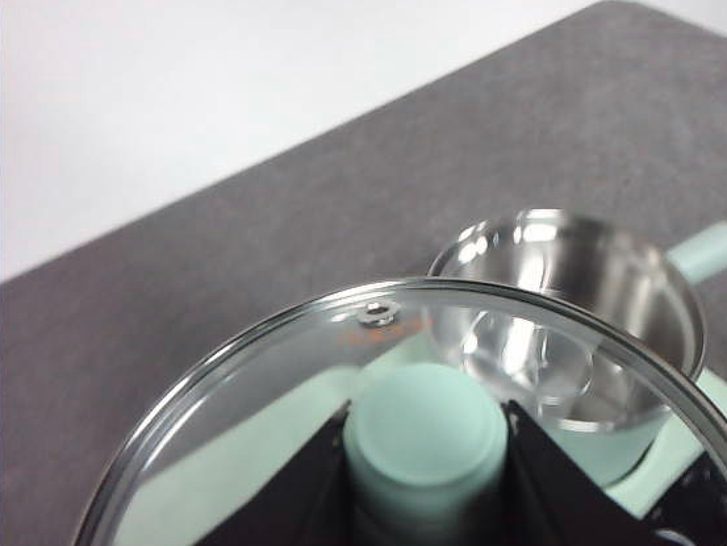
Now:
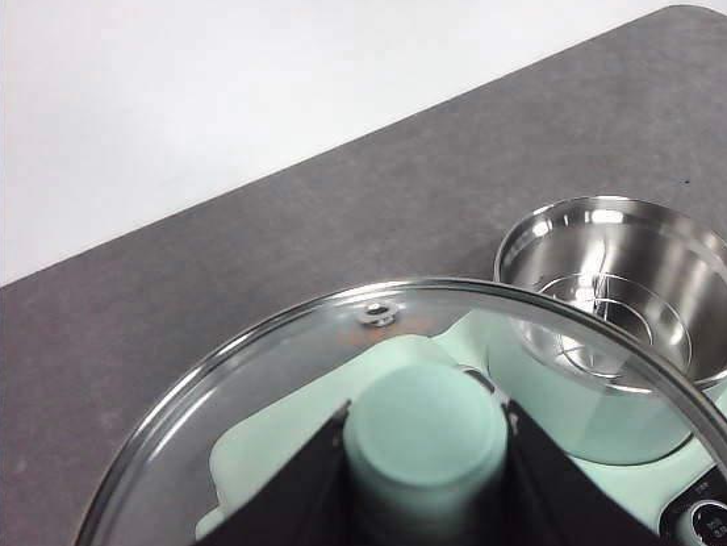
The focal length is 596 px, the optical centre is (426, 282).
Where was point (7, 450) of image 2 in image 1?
out of view
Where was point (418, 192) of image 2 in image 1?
[350, 207]
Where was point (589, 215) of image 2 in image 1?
[521, 231]
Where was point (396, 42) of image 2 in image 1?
[318, 48]
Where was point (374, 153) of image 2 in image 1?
[301, 166]
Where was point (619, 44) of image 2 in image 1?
[553, 41]
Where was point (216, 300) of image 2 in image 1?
[129, 340]
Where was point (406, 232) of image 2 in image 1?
[339, 251]
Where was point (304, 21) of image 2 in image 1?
[212, 29]
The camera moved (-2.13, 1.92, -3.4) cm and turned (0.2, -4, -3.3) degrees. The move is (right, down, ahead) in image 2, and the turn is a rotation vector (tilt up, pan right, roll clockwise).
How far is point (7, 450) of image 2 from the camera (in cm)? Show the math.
Same point in image 1: out of view, so can't triangulate
Depth by eye: about 45.4 cm
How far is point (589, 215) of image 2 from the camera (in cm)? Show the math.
Same point in image 1: (521, 231)
Lens distortion: small
With the camera's turn undone = (521, 231) rotated by (-0.2, 4, 3.3) degrees = (567, 239)
Shift in y = 239 - 215 = 24 px
Pixels from centre = 239 - 282 = -43 px
Depth = (focal length * move down - pixels from centre * move ahead) / shift = (596 * 1.92 - (-43) * (-3.4)) / 24 = (1144.32 - 146.2) / 24 = 998.12 / 24 = 41.6 cm
